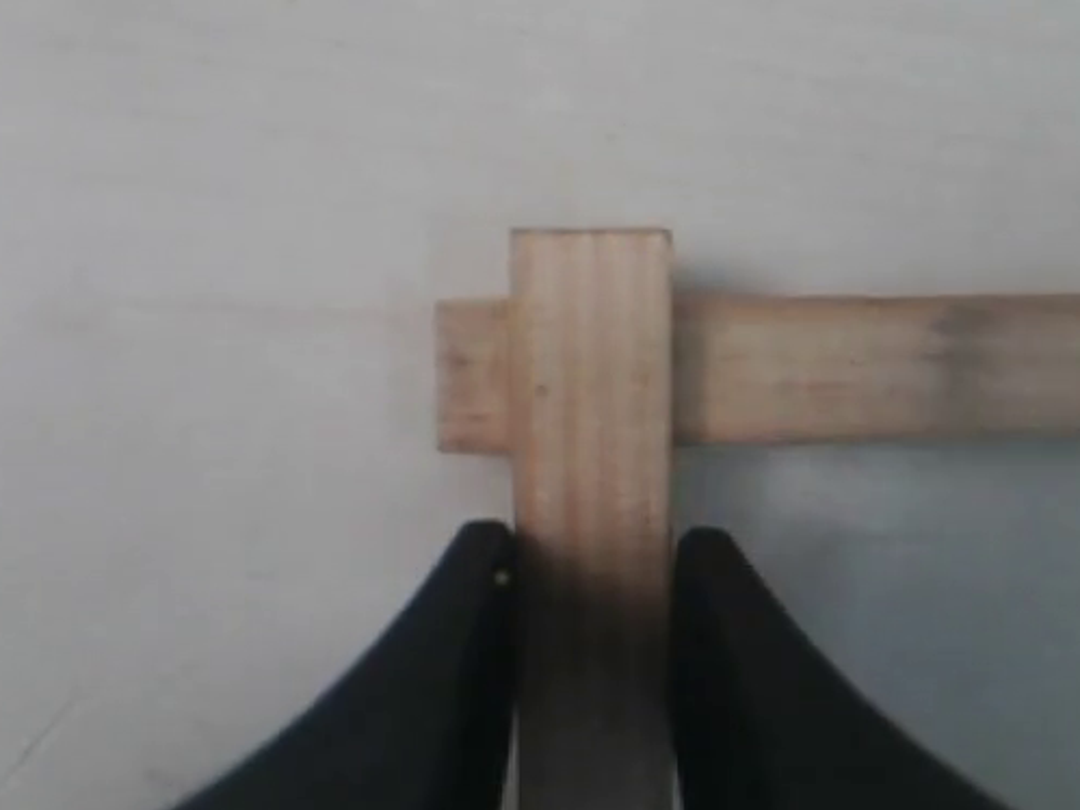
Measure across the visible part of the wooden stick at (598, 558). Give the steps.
Physical size ≈ 1.6 cm
Edges: (518, 558), (667, 558)
Size in pixels = 667 - 518 = 149 px
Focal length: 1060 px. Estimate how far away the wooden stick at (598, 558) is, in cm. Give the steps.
Distance from the camera = focal length · physical size / size in pixels = 1060 · 1.6 / 149 = 11.4 cm
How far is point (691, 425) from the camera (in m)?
0.122
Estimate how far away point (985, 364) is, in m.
0.126
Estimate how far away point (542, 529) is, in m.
0.112
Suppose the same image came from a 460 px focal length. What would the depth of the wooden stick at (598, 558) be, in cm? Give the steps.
Distance from the camera = focal length · physical size / size in pixels = 460 · 1.6 / 149 = 4.9 cm
